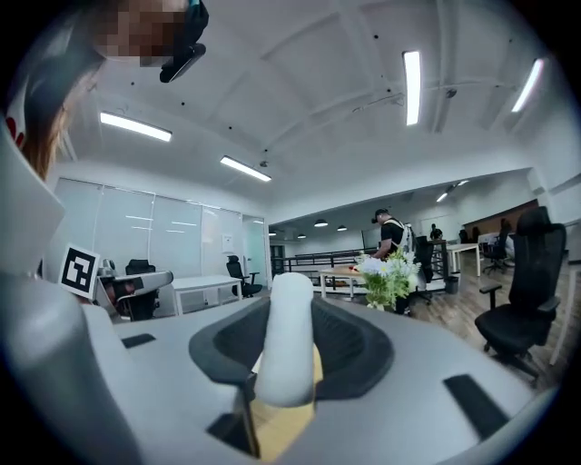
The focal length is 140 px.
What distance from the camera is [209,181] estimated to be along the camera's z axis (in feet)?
9.785

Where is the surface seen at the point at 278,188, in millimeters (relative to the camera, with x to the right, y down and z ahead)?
(-443, -1360, 4303)

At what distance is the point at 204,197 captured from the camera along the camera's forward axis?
2842 mm

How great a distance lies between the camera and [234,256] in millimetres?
2774

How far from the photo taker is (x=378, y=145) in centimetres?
258.6

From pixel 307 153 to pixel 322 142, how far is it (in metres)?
0.524

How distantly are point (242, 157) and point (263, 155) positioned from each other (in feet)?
1.671

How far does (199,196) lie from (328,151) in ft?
10.912

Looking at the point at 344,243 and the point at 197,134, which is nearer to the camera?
the point at 197,134

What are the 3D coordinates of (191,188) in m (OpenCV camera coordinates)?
(-2.258, -0.944, 2.600)

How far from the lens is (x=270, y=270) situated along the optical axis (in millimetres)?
4074

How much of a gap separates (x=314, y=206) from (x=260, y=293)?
8.958 ft

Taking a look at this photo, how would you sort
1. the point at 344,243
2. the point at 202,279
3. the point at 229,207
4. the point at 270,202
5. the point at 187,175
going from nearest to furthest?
the point at 202,279 < the point at 187,175 < the point at 229,207 < the point at 270,202 < the point at 344,243

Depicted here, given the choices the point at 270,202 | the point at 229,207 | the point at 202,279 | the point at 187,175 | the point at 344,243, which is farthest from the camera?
the point at 344,243

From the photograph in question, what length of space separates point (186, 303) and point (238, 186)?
10.308 ft

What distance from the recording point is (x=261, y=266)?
3.899 meters

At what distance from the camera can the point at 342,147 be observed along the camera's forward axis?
119.88 inches

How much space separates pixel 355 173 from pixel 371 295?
10.662 feet

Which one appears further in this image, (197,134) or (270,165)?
(270,165)

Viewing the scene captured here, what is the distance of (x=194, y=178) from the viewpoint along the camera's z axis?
268.4cm

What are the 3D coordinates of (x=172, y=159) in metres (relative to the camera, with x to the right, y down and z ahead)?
(-2.621, -1.569, 2.255)

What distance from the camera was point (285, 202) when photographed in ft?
13.364

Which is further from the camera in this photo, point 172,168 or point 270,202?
point 270,202
